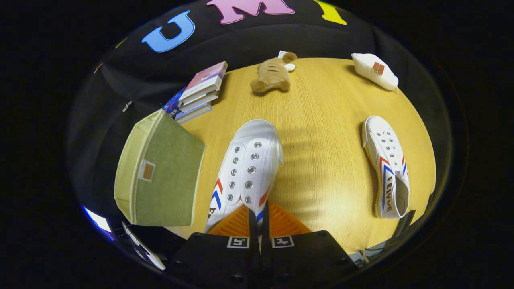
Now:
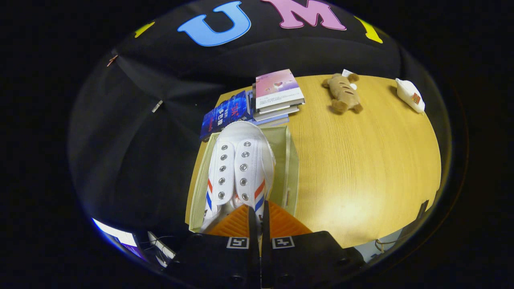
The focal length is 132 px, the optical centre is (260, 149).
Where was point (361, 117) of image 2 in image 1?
[288, 96]
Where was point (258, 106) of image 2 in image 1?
[180, 98]
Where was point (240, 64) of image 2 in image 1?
[189, 63]
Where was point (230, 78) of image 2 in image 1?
[183, 77]
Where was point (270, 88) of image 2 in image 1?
[198, 80]
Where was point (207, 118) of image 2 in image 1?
hidden
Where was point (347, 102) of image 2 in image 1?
[266, 80]
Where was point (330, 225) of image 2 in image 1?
hidden
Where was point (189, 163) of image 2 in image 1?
hidden
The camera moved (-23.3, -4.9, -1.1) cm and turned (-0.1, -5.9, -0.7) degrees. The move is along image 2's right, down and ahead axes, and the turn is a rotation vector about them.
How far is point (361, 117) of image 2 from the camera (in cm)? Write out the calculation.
Same point in image 1: (288, 96)
Lens distortion: too large to triangulate
Estimated depth ~ 34.9 cm
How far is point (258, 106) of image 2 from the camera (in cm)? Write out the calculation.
Same point in image 1: (180, 98)
Lens distortion: too large to triangulate
Estimated depth ~ 40.9 cm
